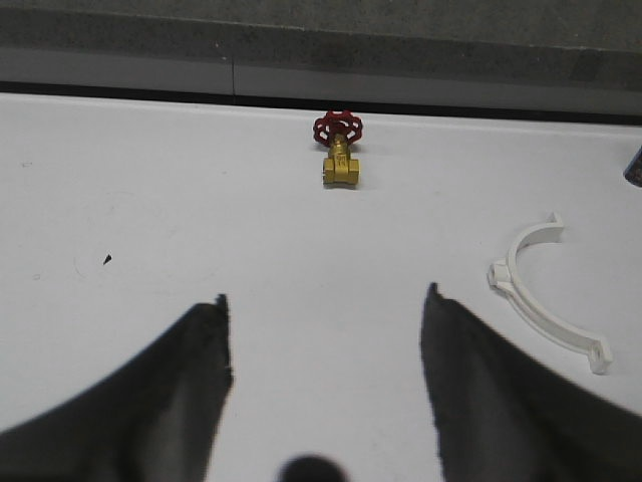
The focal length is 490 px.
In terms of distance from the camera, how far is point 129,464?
2.63 inches

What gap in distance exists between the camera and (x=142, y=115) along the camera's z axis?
1.782ft

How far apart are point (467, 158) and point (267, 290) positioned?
0.919 feet

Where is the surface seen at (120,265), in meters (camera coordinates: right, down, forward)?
(-0.163, 0.038, 0.401)

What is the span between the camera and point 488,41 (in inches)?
20.79

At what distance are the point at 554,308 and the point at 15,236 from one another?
17.75 inches

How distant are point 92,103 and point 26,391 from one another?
335mm

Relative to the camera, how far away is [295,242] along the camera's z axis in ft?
1.429

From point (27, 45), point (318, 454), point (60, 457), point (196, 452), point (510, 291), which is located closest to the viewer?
point (60, 457)

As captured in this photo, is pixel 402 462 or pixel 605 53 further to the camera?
pixel 605 53

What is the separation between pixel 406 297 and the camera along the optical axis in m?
0.404

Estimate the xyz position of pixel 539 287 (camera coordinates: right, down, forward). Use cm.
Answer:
(18.6, 5.9, 42.4)

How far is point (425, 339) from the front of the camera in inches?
4.66

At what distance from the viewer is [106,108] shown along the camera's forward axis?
54.6 centimetres

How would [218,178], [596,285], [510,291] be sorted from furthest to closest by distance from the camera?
[218,178], [596,285], [510,291]

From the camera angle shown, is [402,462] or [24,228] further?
[24,228]

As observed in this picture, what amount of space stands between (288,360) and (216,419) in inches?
10.19

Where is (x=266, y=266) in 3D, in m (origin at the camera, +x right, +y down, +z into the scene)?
(-0.047, 0.040, 0.413)

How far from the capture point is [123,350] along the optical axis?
35.0cm

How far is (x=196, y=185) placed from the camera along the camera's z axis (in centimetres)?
47.5

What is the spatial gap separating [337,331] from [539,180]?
29.3 cm

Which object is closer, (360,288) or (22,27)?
(360,288)

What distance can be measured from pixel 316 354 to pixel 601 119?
1.592ft
